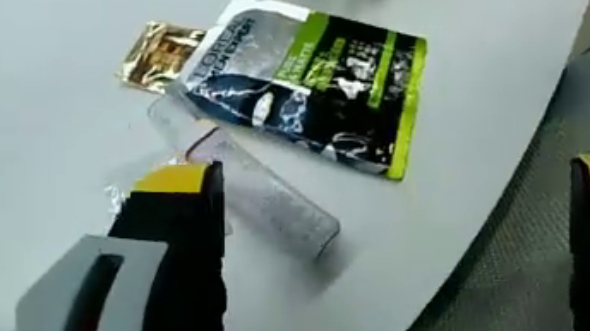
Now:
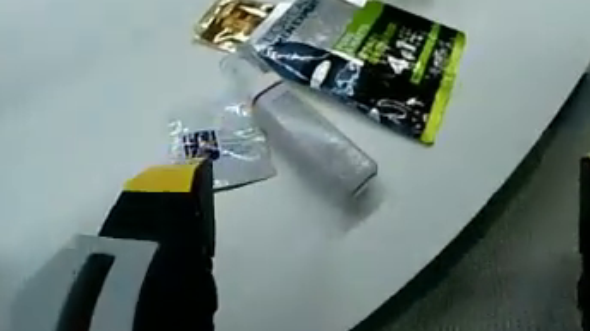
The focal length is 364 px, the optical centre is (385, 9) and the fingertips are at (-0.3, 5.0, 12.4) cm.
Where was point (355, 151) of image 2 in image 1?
[311, 208]
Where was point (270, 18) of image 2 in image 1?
[201, 47]
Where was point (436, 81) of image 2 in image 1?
[398, 102]
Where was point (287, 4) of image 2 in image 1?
[219, 28]
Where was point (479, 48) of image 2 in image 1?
[441, 57]
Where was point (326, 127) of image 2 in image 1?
[273, 179]
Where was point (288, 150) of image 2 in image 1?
[237, 209]
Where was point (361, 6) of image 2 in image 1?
[303, 20]
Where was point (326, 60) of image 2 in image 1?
[268, 93]
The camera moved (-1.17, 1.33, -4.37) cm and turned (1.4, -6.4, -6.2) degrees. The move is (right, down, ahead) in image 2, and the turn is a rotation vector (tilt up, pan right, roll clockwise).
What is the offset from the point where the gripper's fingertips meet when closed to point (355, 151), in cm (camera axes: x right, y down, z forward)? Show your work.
Match in image 1: (311, 208)
Lens distortion: too large to triangulate
Depth ≈ 19.2 cm
Right of the camera ≈ -1.7 cm
Down from the camera ≈ 8.0 cm
From the fingertips = (right, down, depth) - fingertips = (-1.7, 8.0, 19.2) - (-0.3, 5.0, 12.4) = (-1.4, 3.0, 6.8) cm
Between the fingers? no
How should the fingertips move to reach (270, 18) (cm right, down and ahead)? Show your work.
Match in image 1: (201, 47)
Lens distortion: too large to triangulate
Depth ≈ 29.2 cm
Right of the camera ≈ -9.6 cm
Down from the camera ≈ 0.7 cm
From the fingertips = (right, down, depth) - fingertips = (-9.6, 0.7, 29.2) - (-0.3, 5.0, 12.4) = (-9.3, -4.3, 16.8) cm
Between the fingers? no
